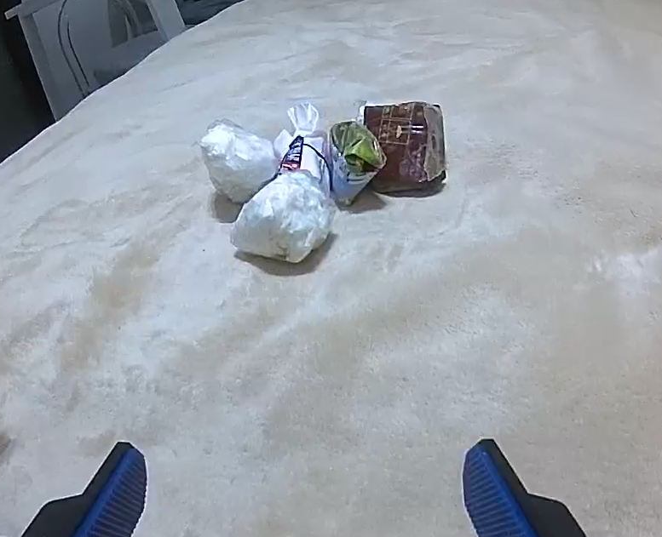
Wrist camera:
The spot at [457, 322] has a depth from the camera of 0.233 m.
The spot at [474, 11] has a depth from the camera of 0.703 m.
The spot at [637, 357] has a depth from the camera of 0.198 m.
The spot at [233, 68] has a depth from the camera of 0.665 m.
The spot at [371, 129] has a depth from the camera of 0.354 m.
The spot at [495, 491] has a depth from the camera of 0.097 m.
